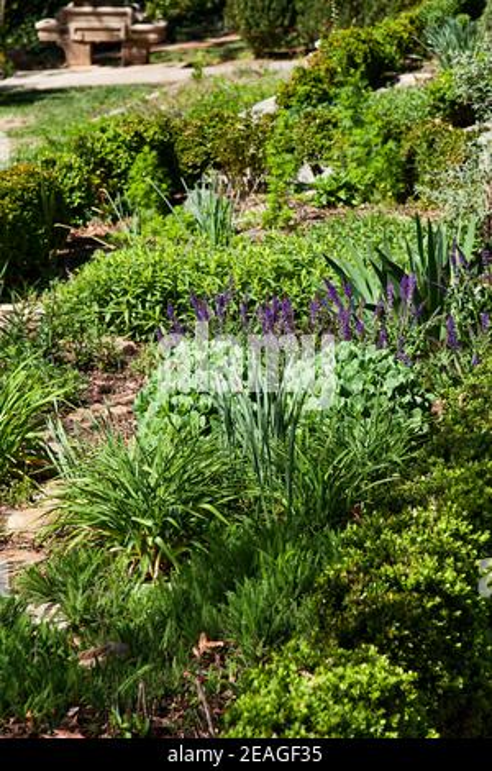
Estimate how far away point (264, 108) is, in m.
12.633
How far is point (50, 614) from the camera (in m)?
4.244
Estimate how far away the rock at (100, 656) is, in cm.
388.2
